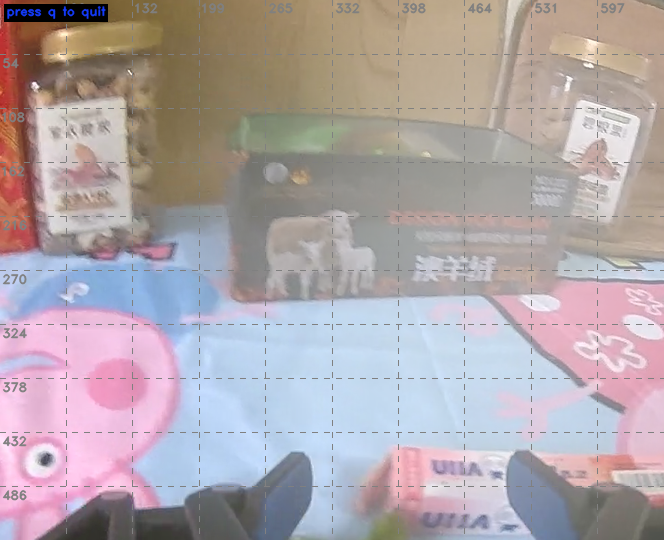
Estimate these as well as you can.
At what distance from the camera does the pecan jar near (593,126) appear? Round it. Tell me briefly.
Approximately 35 cm.

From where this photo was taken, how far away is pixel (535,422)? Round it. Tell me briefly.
Maybe 20 cm.

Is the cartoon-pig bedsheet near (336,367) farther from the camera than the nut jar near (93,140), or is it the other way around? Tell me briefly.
The nut jar is the more distant one.

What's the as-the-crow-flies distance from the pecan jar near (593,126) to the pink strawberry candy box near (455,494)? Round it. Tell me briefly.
Roughly 32 cm.

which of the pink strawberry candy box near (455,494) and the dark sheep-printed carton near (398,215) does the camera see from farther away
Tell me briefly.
It's the dark sheep-printed carton.

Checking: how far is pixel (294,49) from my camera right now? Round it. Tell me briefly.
Estimated at 42 cm.

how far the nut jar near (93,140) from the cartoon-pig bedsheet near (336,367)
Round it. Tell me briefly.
About 21 cm apart.

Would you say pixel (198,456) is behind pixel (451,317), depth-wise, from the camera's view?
no

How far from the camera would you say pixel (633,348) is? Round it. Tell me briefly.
Maybe 26 cm.

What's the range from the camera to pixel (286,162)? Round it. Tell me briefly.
It's 25 cm away.

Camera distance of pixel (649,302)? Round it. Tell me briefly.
Close to 31 cm.

